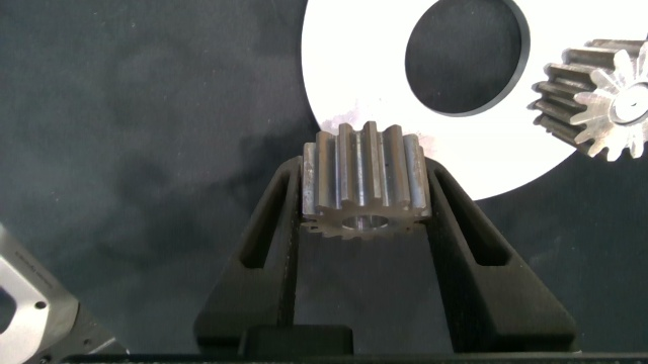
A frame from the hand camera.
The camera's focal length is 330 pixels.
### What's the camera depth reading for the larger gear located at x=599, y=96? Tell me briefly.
It's roughly 11.3 cm from the lens.

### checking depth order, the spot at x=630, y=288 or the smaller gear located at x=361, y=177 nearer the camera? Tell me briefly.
The smaller gear located at x=361, y=177 is in front.

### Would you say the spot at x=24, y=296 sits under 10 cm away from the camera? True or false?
false

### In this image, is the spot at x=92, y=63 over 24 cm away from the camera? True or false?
false

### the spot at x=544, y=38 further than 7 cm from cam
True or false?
true

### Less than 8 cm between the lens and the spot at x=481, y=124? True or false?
false

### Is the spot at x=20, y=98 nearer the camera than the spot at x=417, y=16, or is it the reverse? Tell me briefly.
Closer: the spot at x=417, y=16

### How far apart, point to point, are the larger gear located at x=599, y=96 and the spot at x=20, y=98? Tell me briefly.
They're about 25.2 cm apart.

